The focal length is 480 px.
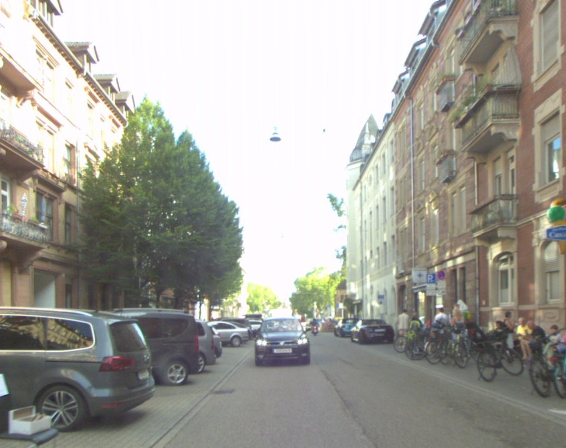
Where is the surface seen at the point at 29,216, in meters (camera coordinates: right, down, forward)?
(-11.79, -0.21, 22.72)

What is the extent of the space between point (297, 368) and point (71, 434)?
1007cm

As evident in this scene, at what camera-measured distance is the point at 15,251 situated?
2114 cm

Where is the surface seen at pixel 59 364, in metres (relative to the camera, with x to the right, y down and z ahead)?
(-3.02, 1.90, 6.21)

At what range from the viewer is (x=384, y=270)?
3892 cm

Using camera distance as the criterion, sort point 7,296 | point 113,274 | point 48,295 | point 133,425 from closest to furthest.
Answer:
point 133,425, point 7,296, point 48,295, point 113,274

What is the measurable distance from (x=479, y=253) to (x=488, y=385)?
430 inches

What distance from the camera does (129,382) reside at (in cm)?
649

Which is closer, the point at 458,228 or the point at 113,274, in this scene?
the point at 458,228

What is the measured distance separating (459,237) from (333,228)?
172ft

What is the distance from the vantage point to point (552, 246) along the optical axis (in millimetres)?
14837

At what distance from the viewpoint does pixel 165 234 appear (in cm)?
2643

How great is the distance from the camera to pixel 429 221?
89.5 ft

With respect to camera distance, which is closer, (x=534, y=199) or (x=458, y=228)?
(x=534, y=199)

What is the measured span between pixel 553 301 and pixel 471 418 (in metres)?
9.35

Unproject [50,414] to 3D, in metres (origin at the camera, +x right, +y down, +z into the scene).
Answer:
(-3.19, 2.60, 6.17)

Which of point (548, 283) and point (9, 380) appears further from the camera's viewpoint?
point (548, 283)

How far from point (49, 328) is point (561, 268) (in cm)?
1341

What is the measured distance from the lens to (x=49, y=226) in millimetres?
25726

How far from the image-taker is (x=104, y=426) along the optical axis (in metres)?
6.13

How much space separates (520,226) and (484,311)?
14.2ft

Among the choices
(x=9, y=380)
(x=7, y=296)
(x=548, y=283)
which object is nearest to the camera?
(x=9, y=380)

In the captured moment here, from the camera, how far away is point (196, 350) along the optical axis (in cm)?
1128
